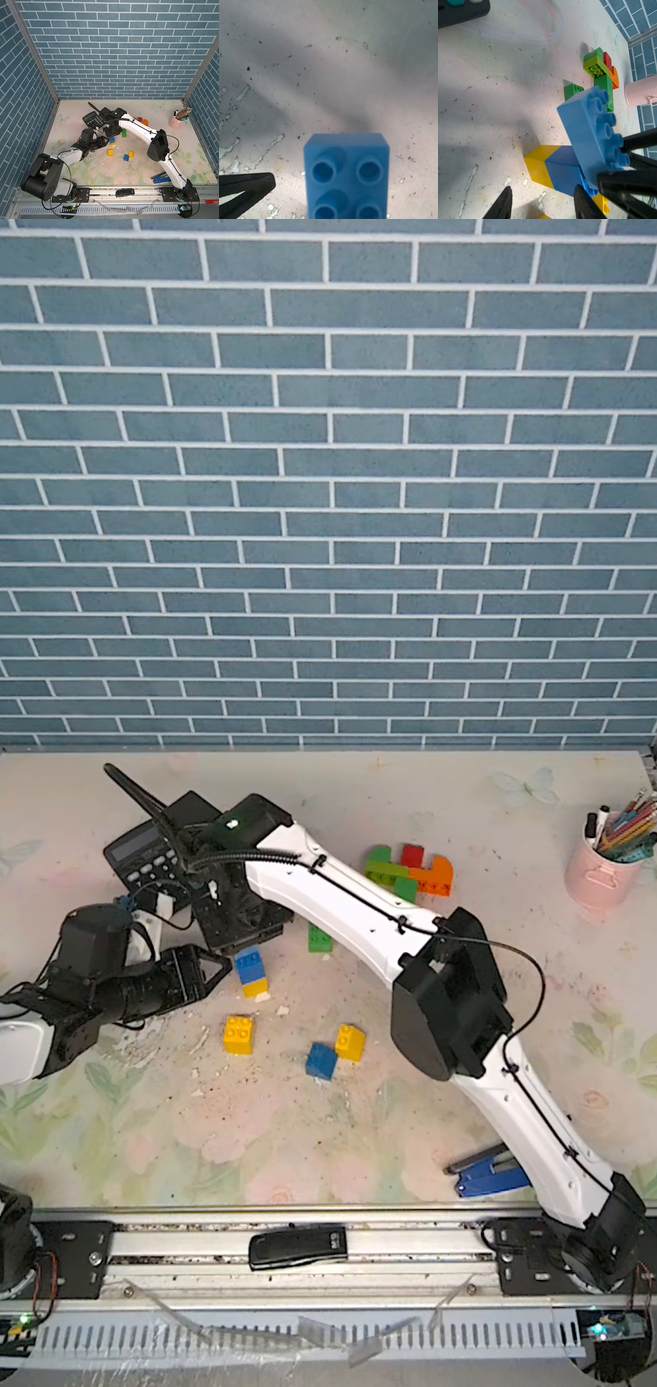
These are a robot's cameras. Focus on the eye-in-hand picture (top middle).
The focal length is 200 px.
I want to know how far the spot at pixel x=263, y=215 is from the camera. Along the camera's viewing axis, the spot at pixel x=263, y=215 is 0.194 metres out.
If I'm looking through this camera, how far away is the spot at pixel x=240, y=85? In camera coordinates, the spot at pixel x=240, y=85 has a depth of 0.182 metres.
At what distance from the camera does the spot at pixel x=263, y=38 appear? The camera sees the spot at pixel x=263, y=38 at a depth of 0.174 metres.
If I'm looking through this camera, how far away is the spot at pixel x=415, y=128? The range from the camera to the spot at pixel x=415, y=128 is 0.165 metres.
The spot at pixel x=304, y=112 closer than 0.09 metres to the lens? No
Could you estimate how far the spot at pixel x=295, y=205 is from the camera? Along the camera's viewing axis, the spot at pixel x=295, y=205 is 0.188 metres out.
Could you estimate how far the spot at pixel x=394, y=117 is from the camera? In this image, the depth of the spot at pixel x=394, y=117 is roughly 0.166 metres.
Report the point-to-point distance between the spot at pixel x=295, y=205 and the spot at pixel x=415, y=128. The distance separating the spot at pixel x=295, y=205 and the spot at pixel x=415, y=128 is roughly 0.130 metres.
